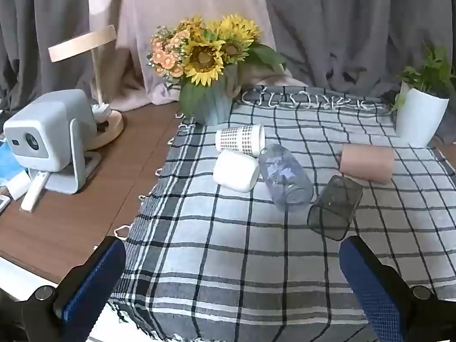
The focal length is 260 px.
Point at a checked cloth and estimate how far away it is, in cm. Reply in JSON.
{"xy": [219, 265], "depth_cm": 35.4}
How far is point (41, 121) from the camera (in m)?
0.370
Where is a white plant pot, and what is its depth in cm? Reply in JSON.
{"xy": [420, 116], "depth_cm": 51.9}
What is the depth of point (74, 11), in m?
0.610
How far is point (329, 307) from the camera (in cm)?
29.0
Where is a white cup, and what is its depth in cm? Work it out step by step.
Position in the image: (236, 171)
Edge pixels: (215, 164), (257, 178)
Apparent size = sqrt((257 - 215)**2 + (178 - 164)**2) = 44 px
Actual size ~ 7.7 cm
Depth = focal length * actual size / apparent size = 260 * 7.7 / 44 = 45.5 cm
